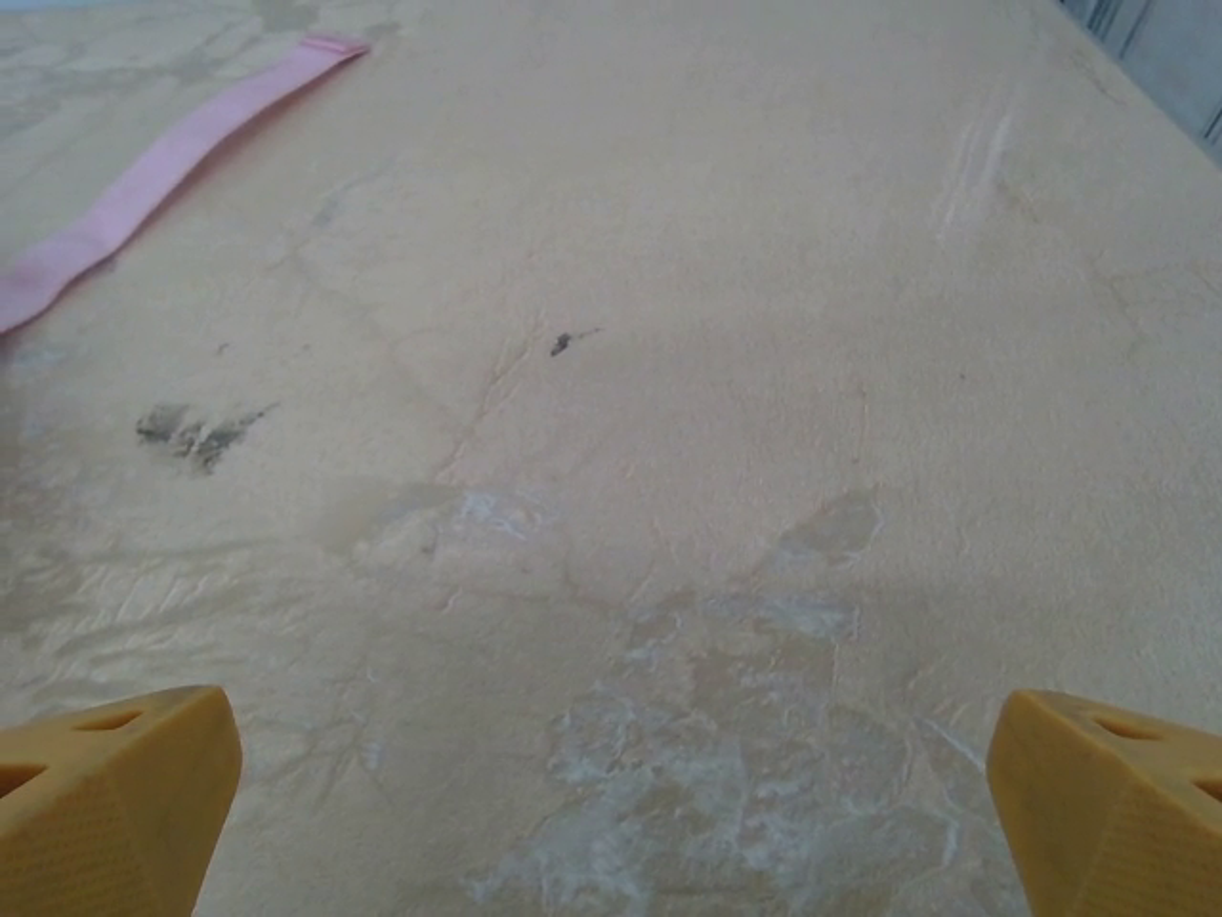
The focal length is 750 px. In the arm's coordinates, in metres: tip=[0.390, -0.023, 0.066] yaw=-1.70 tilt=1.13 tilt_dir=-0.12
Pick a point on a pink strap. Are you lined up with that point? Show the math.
Pink strap: pixel (153, 182)
Where the gripper would land, going straight down: (619, 823)
Offset right in the picture ≈ -0.162 m
Offset up in the picture ≈ 0.202 m
Picture right, in the arm's axes = (cos(yaw), sin(yaw)) = (cos(-1.70), sin(-1.70)) = (-0.129, -0.992)
Picture up, in the arm's axes = (-sin(yaw), cos(yaw)) = (0.992, -0.129)
Move = offset right × picture right + offset up × picture up = -0.162 × (-0.129, -0.992) + 0.202 × (0.992, -0.129) = (0.221, 0.135) m
Goal = tip + move = (0.390, -0.023) + (0.221, 0.135) = (0.611, 0.112) m
Length of the move = √(0.221² + 0.135²) = 0.259 m
Lined up (within 0.02 m)? 0.259 ≥ 0.02, so no
